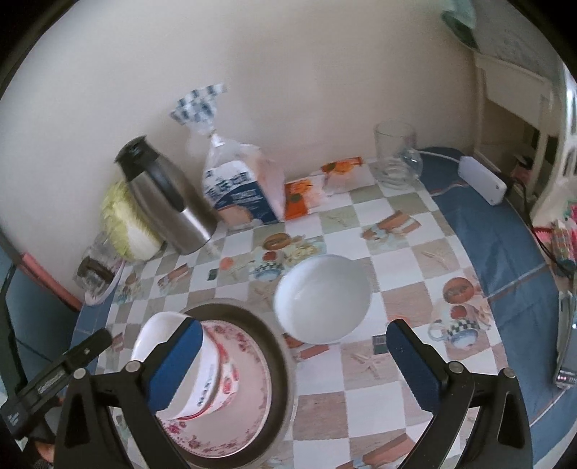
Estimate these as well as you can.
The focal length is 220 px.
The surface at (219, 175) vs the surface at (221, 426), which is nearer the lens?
The surface at (221, 426)
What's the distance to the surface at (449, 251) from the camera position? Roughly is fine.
About 11 inches
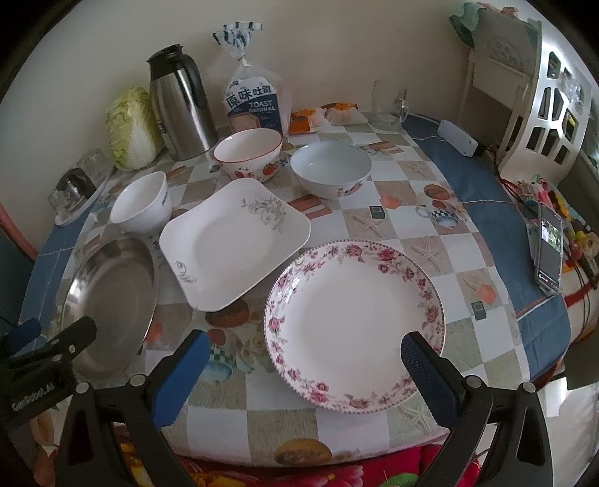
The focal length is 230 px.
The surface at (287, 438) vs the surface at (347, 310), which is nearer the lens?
The surface at (287, 438)
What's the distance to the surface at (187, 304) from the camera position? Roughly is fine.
About 10 inches
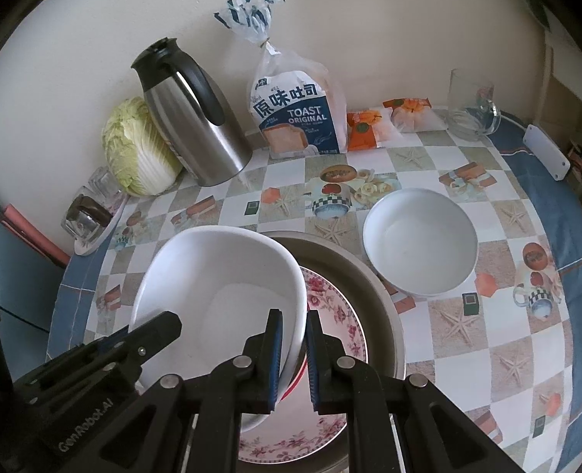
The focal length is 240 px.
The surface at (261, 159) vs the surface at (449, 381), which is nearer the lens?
The surface at (449, 381)
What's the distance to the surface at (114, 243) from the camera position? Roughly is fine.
About 17 inches
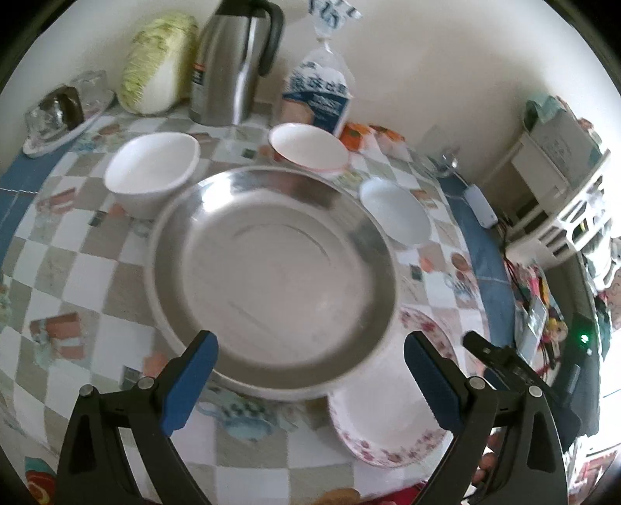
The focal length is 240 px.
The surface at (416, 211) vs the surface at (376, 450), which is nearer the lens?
The surface at (376, 450)
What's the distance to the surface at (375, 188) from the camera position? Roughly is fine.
About 12 inches
